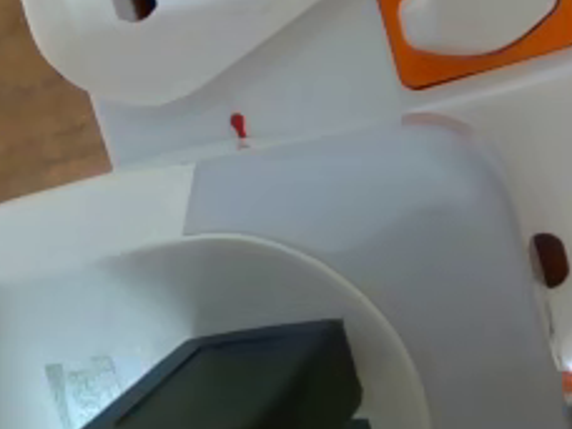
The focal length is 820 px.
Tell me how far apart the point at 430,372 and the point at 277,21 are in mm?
47

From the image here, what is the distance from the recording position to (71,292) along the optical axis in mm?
82

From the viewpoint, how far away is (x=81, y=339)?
0.083 metres

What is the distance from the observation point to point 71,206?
0.086m

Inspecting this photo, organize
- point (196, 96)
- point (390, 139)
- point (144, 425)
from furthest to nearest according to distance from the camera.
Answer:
point (196, 96), point (390, 139), point (144, 425)

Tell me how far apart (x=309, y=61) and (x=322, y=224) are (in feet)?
0.104

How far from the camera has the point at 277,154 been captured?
0.271 feet

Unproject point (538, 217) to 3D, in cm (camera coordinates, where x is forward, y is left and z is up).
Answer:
(10.1, -2.9, 0.0)

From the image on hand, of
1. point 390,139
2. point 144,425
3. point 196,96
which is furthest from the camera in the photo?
point 196,96

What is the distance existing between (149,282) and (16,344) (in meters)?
0.019

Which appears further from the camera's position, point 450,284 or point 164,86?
point 164,86

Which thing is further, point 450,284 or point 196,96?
point 196,96

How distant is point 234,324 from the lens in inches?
3.01

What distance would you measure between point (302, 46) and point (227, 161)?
2.4 centimetres

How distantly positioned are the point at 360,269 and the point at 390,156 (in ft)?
0.039

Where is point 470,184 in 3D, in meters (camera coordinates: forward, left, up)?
(0.078, -0.016, 0.003)

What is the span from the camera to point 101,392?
3.30 inches

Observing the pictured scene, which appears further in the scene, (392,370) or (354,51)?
(354,51)

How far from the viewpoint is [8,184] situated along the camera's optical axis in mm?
149

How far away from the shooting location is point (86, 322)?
0.269 ft

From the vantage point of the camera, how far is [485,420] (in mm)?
76

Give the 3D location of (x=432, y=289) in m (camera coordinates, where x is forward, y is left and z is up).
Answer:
(0.075, -0.012, -0.007)
